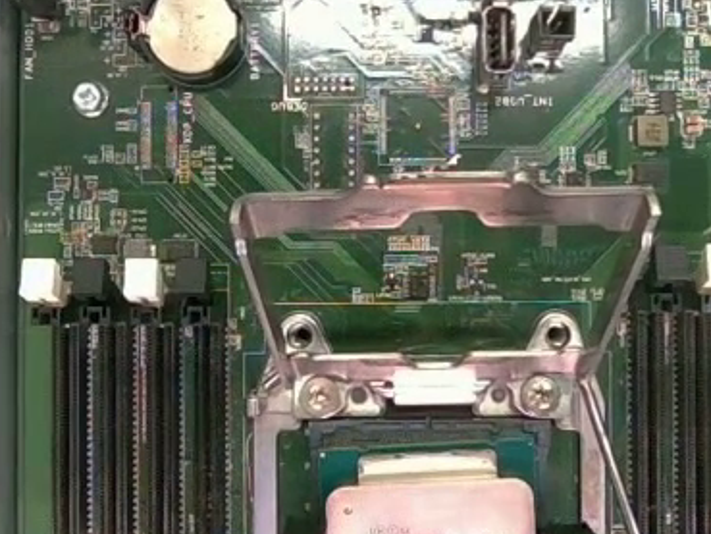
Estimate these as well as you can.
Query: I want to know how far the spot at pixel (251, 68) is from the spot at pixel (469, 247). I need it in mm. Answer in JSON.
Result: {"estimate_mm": 63}
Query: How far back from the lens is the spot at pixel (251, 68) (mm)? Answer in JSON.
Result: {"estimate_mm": 172}
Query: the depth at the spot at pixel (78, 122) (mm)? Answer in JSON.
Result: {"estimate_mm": 174}
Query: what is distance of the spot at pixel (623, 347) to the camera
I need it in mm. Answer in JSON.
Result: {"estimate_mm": 166}
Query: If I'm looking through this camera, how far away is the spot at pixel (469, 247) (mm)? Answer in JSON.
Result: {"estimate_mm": 169}
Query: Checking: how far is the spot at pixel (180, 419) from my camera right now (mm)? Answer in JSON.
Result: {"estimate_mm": 170}
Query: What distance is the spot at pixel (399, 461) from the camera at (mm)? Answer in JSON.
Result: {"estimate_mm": 161}
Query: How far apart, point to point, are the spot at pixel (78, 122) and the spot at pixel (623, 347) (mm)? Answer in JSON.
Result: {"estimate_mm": 132}
